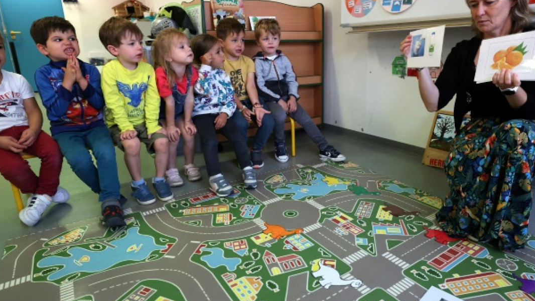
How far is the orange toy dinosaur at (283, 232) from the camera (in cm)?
138.6
